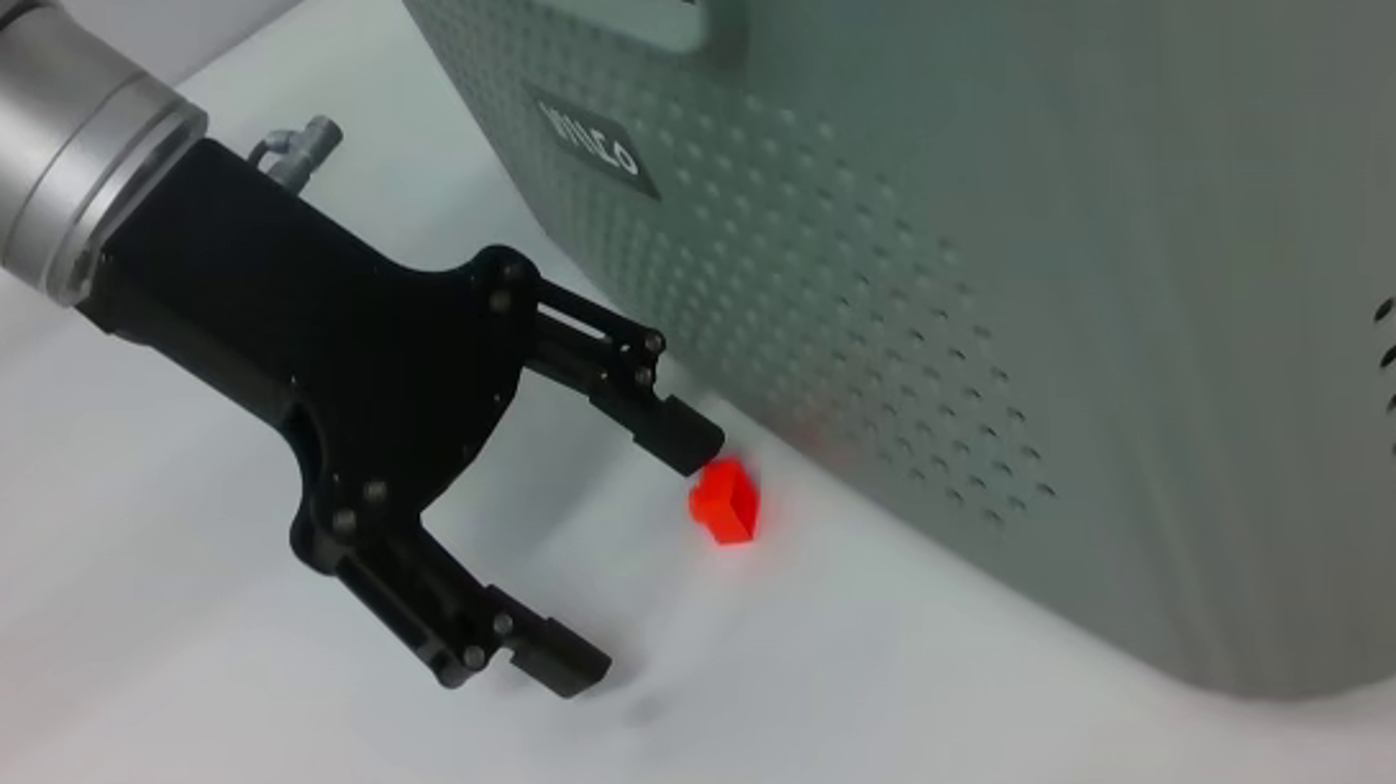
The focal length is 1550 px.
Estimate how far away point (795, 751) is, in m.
0.338
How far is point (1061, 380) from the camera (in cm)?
24.8
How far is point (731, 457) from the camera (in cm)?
41.1
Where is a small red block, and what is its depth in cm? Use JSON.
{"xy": [726, 500], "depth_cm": 38.3}
